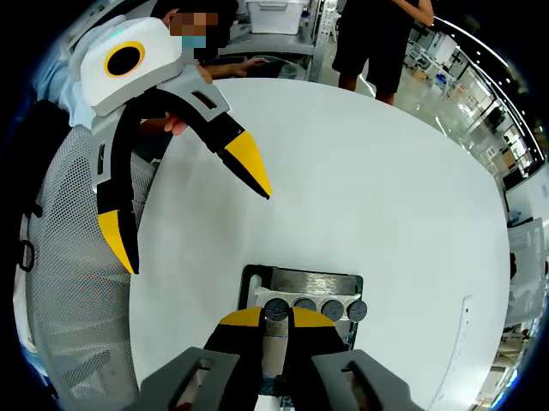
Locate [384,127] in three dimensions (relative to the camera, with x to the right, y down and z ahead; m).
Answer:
(0.215, -0.183, 0.281)

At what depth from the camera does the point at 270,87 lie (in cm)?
29.5

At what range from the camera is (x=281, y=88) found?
29.6 cm

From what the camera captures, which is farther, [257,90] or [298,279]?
[257,90]

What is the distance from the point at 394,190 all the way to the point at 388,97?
3.276 feet

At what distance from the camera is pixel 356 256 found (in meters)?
0.201

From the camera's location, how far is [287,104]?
27.8 cm

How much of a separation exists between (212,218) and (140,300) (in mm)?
149

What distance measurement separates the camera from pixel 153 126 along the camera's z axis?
0.411 meters

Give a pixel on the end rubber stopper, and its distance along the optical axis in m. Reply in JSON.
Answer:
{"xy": [276, 310], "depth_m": 0.113}

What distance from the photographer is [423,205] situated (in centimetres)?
23.3

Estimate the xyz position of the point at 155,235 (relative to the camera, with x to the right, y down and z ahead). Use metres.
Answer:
(-0.155, 0.021, 0.194)

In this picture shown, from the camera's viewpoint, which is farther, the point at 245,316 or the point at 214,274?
the point at 214,274

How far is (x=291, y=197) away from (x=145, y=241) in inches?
7.85

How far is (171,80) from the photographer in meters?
0.090

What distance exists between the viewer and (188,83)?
9.7 centimetres

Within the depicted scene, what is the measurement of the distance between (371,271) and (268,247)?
5.15 inches
